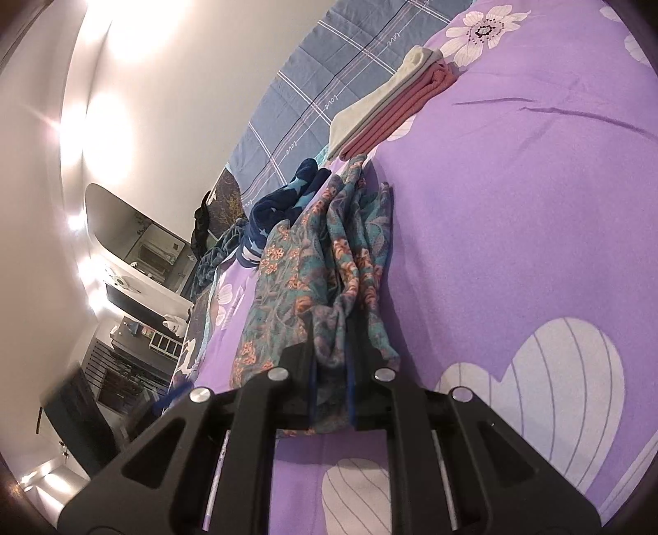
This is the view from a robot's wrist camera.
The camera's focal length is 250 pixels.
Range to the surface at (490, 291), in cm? The surface at (490, 291) sits 9.4 centimetres from the camera.
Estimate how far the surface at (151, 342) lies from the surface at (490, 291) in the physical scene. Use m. The actual distance between the surface at (490, 291) and the surface at (151, 342) is close to 5.090 metres.
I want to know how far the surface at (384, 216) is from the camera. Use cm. The distance from the camera to the surface at (384, 216) is 19.2 centimetres.
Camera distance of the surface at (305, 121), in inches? Seen from the camera, the surface at (305, 121) lies at a depth of 36.3 inches.
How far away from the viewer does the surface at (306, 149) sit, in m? From where the picture was taken, the surface at (306, 149) is about 0.942 metres away.
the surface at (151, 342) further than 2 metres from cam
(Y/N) Y
